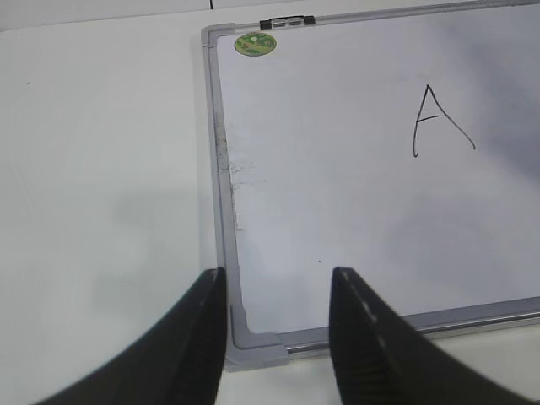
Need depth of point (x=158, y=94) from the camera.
0.497 metres
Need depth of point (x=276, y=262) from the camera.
0.341 metres
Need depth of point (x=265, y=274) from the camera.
0.334 metres
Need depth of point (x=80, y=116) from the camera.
0.476 metres
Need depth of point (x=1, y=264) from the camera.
0.361 metres
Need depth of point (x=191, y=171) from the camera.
0.417 metres
